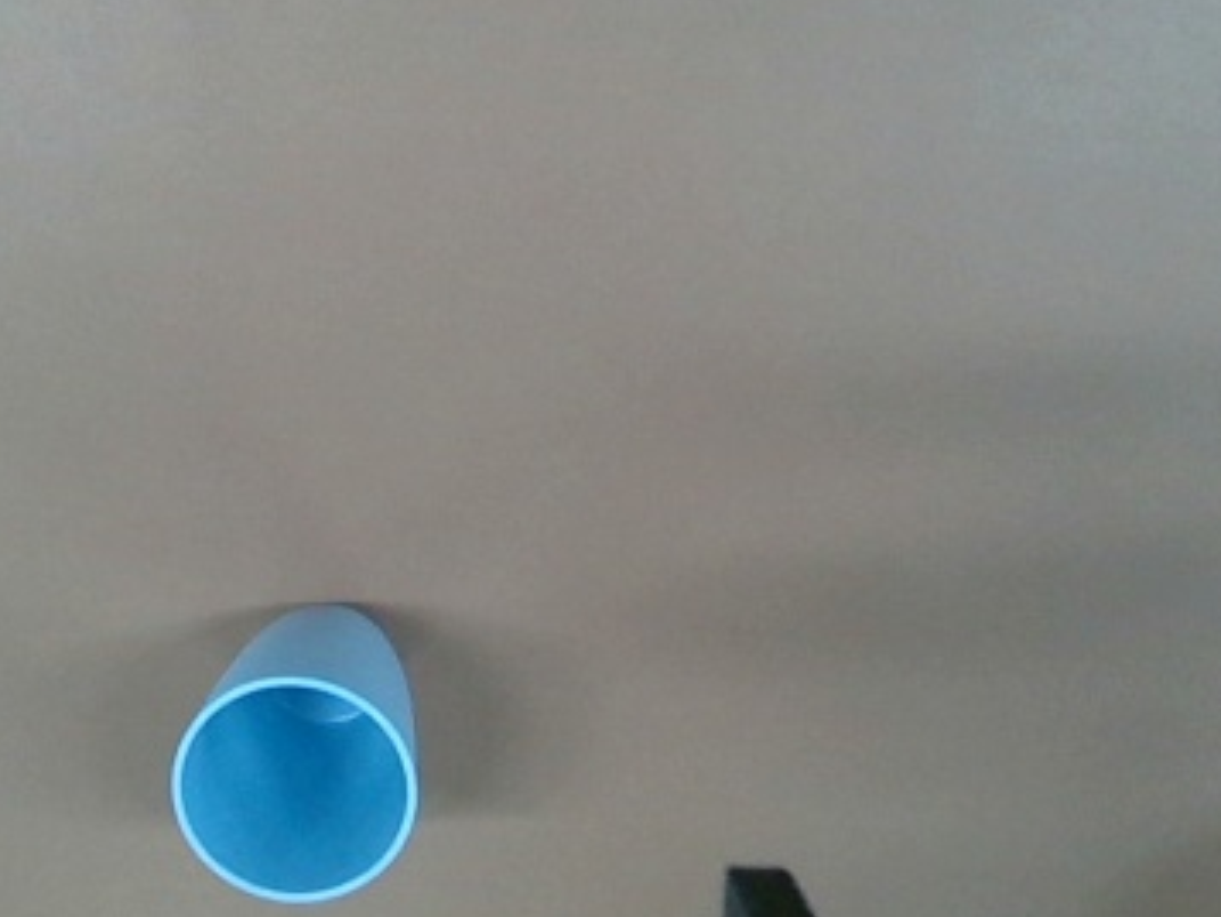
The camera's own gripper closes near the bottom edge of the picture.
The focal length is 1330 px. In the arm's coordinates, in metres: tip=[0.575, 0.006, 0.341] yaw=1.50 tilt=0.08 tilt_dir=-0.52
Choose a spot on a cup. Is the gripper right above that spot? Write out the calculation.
Cup: pixel (299, 754)
Going straight down, the gripper lands at: (425, 405)
Gap right in the image ≈ -0.048 m
Gap up in the image ≈ -0.130 m
Image right, in the arm's axes = (cos(yaw), sin(yaw)) = (cos(1.50), sin(1.50)) = (0.071, 0.997)
Image up, in the arm's axes = (-sin(yaw), cos(yaw)) = (-0.997, 0.071)
Move = gap right * image right + gap up * image up = -0.048 * (0.071, 0.997) + (-0.130) * (-0.997, 0.071) = (0.126, -0.057) m
New position = tip + move = (0.575, 0.006) + (0.126, -0.057) = (0.701, -0.051) m
Length of the move = sqrt(0.126^2 + (-0.057)^2) = 0.138 m
Lined up (within 0.02 m)? 0.138 >= 0.02, so no
